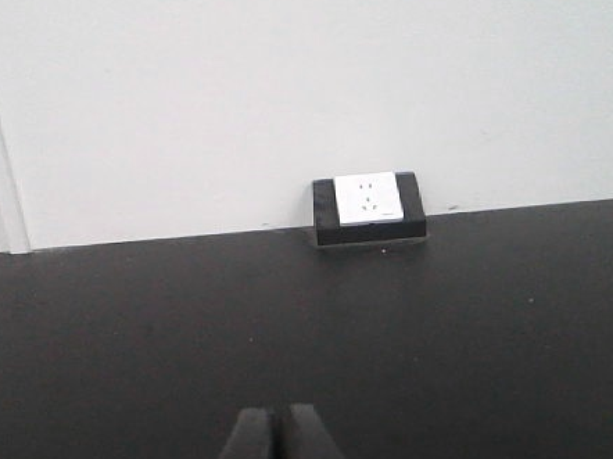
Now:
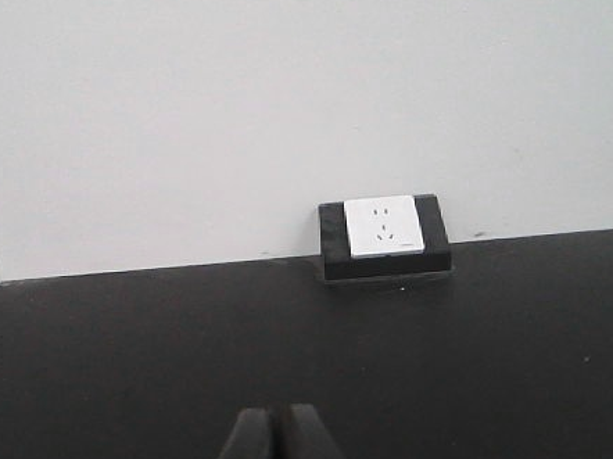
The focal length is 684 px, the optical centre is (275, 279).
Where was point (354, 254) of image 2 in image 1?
[342, 222]
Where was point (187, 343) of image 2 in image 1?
[200, 294]
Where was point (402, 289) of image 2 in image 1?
[384, 252]
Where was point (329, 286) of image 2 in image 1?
[321, 250]
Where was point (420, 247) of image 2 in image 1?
[400, 216]
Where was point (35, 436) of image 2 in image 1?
[78, 360]
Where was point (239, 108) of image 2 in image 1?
[242, 96]
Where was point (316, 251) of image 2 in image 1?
[310, 222]
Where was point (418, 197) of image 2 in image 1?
[398, 174]
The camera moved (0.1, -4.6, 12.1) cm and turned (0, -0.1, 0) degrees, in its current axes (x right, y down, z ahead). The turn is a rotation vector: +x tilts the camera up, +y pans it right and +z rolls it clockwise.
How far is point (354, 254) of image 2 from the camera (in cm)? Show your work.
In image 1: (342, 222)
Lens distortion: small
Corrected for the turn = (342, 222) rotated by (0, 0.1, 0) degrees = (343, 222)
Shift in y = 222 - 254 = -32 px
Pixels from centre = 222 - 279 = -57 px
Depth = (focal length * move down - pixels from centre * move ahead) / shift = (684 * (-4.6) - (-57) * 12.1) / (-32) = (-3146.4 - (-689.7)) / (-32) = -2456.7 / (-32) = 76.8 cm
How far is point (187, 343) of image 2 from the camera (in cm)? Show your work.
In image 1: (200, 294)
Lens distortion: small
Corrected for the turn = (200, 294) rotated by (0, 0.1, 0) degrees = (201, 294)
Shift in y = 294 - 343 = -49 px
Pixels from centre = 294 - 279 = 15 px
Depth = (focal length * move down - pixels from centre * move ahead) / shift = (684 * (-4.6) - 15 * 12.1) / (-49) = (-3146.4 - 181.5) / (-49) = -3327.9 / (-49) = 67.9 cm
